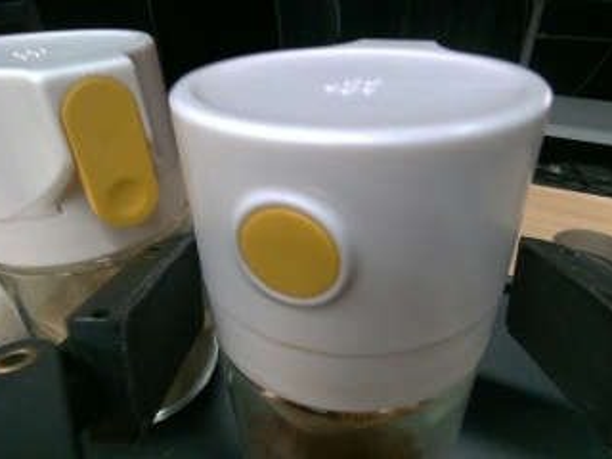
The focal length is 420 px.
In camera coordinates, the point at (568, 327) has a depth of 76 mm.
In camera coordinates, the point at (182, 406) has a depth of 162 mm.
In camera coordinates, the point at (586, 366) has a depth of 72 mm.
